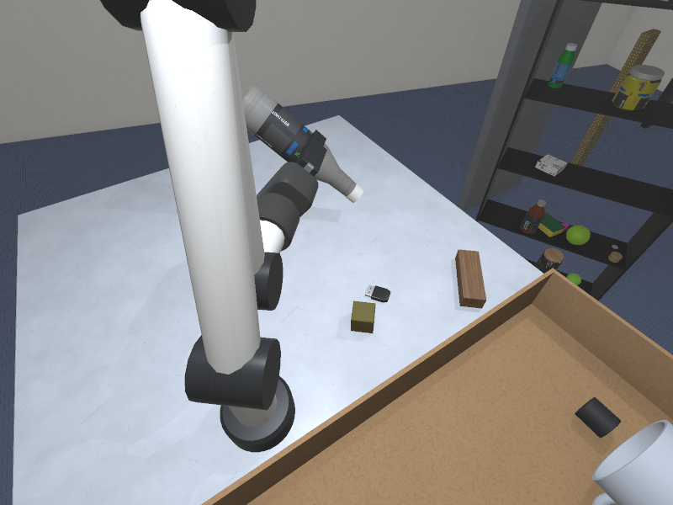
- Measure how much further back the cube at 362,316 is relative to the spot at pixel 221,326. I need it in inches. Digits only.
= 7.7
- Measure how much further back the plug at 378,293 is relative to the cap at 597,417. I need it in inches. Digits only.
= 5.6
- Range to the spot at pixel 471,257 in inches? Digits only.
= 21.3
